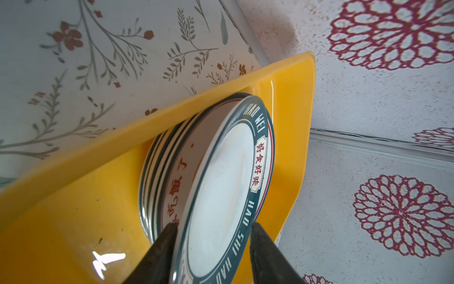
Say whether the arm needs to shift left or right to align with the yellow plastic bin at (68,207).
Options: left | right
left
